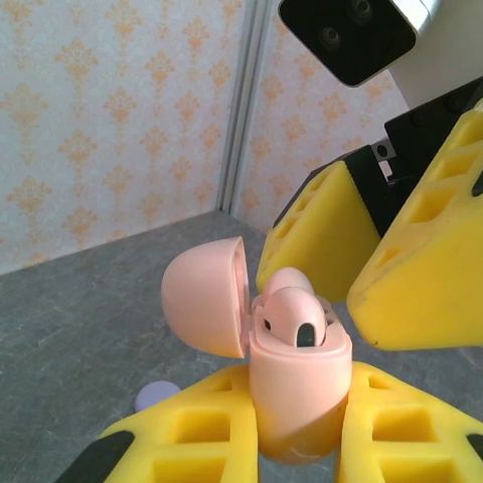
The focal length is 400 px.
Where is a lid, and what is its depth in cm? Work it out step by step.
Pixel: (204, 284)
Edges: (205, 244), (205, 351)
Size in pixels = 351 - 244 = 107 px
Real size ≈ 2.4 cm
Distance = focal length × real size / size in pixels = 400 × 2.4 / 107 = 9.0 cm
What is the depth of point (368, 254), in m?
0.16
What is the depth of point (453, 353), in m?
0.63
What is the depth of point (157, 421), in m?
0.07
